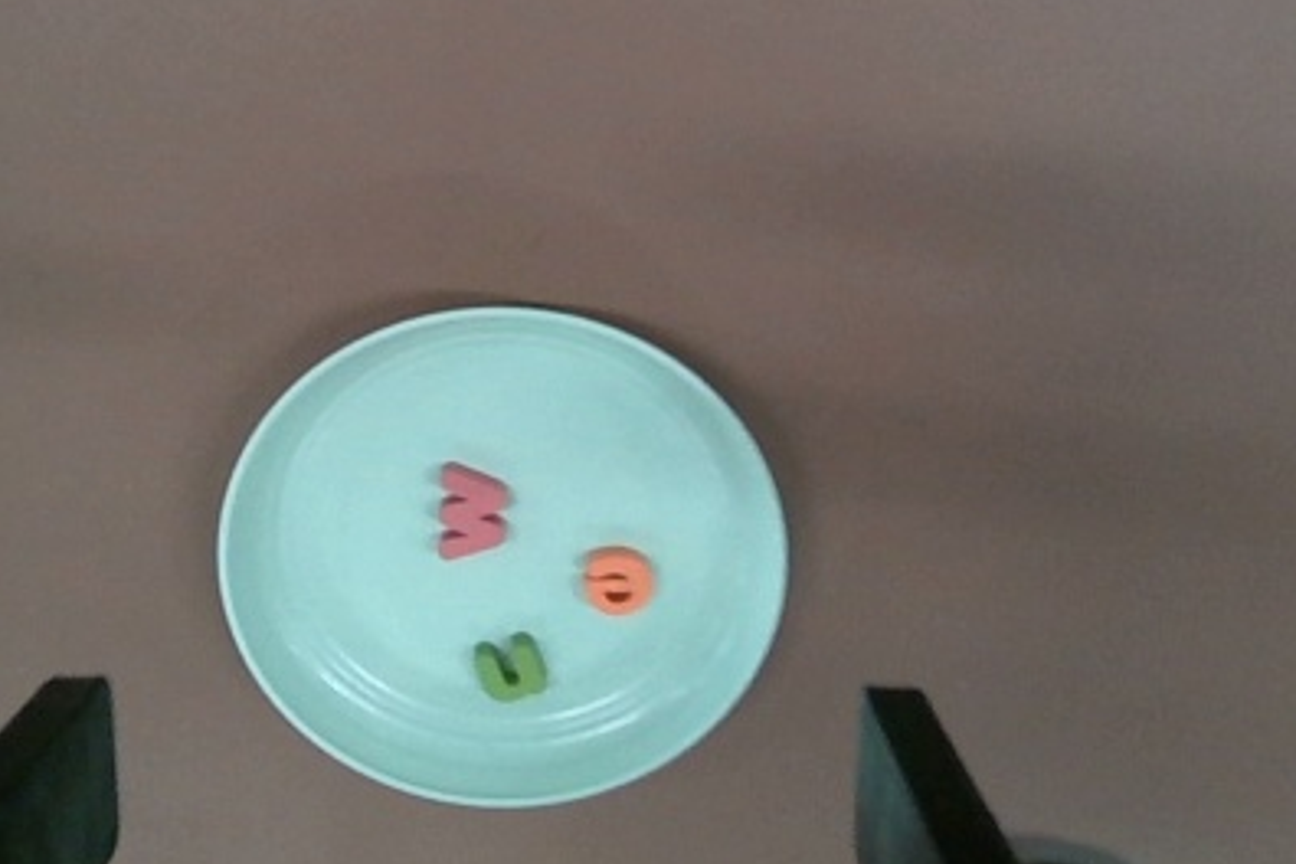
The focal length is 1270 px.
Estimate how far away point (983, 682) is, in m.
0.485
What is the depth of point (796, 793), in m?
0.500
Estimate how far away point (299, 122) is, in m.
0.423
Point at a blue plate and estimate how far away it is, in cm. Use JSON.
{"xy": [387, 590], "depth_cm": 46.9}
